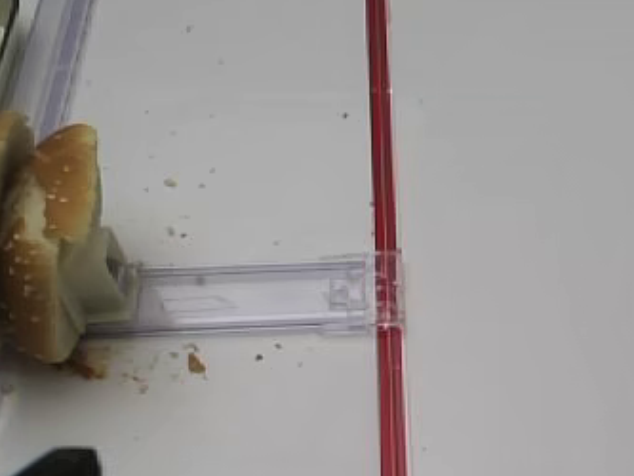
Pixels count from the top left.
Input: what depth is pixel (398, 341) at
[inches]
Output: 15.3 in from the camera.
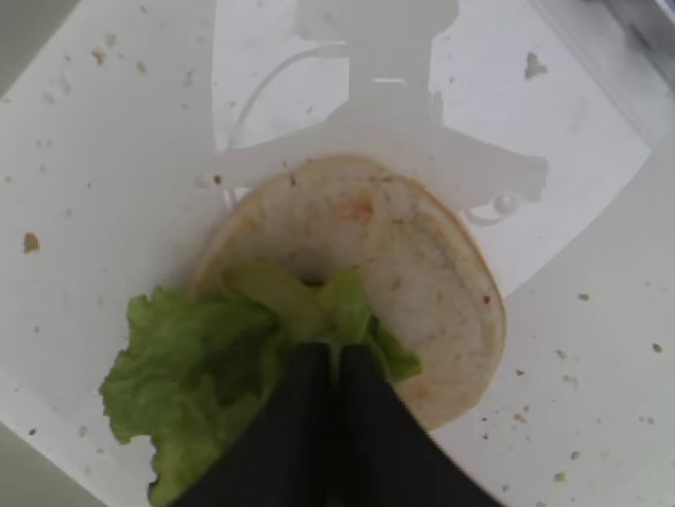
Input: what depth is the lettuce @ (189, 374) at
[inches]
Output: 6.0 in from the camera.
